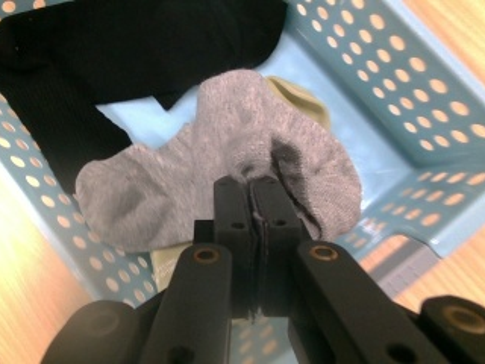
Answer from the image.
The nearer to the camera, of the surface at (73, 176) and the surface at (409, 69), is the surface at (409, 69).
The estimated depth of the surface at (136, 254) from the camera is 22.1 cm.
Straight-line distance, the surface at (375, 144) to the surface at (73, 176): 20.6 cm.
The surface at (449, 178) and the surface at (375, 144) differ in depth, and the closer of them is the surface at (449, 178).
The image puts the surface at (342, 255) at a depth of 7.2 cm.
